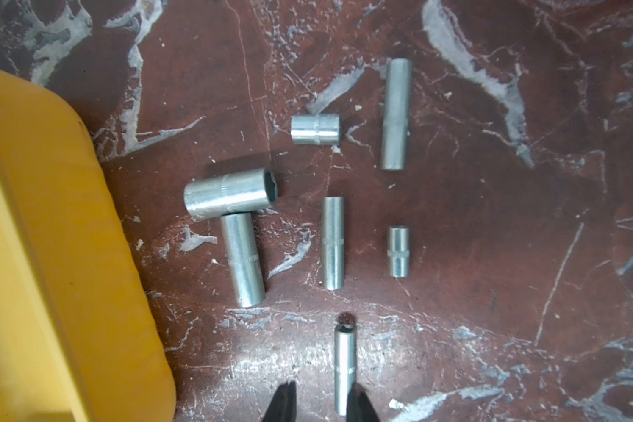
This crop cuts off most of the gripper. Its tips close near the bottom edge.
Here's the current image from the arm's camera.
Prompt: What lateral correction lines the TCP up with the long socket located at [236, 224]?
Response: Left: 1.8 in

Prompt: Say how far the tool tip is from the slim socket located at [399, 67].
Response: 5.3 in

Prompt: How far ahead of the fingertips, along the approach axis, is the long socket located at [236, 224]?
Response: 3.0 in

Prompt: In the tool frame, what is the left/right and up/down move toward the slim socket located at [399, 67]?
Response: Right: 1.4 in, up: 3.7 in

